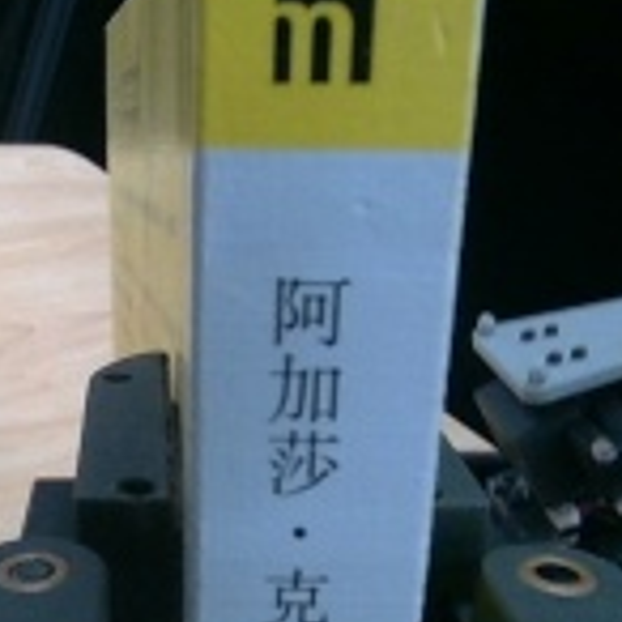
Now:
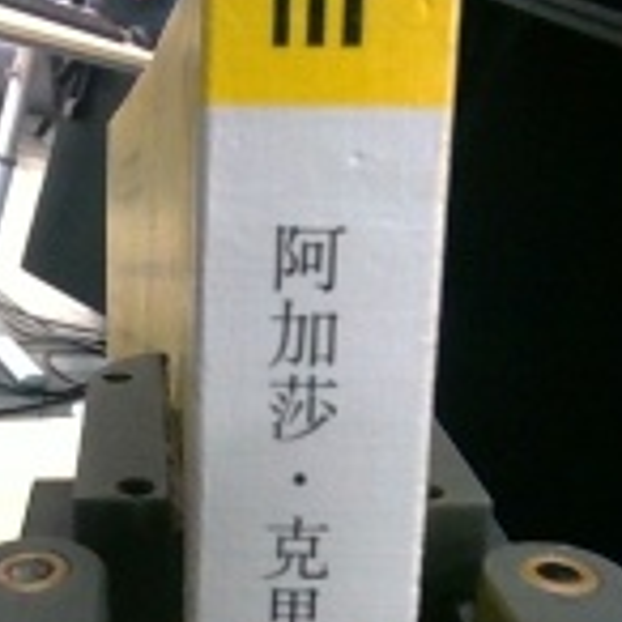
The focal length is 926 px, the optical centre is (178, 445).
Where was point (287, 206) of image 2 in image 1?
moved
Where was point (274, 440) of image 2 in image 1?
moved
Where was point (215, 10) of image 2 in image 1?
moved
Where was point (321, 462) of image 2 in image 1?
moved
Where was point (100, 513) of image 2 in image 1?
on the gripper
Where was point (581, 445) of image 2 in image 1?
hidden
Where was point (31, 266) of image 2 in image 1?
out of view
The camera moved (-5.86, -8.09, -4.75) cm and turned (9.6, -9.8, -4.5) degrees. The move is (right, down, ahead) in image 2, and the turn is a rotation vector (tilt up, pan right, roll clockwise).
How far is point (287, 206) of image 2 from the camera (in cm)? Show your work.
Match in image 1: it moved, so can't triangulate
Depth by eye ≈ 6.6 cm
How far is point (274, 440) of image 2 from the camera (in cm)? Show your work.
Match in image 1: it moved, so can't triangulate
Depth by eye ≈ 7.0 cm
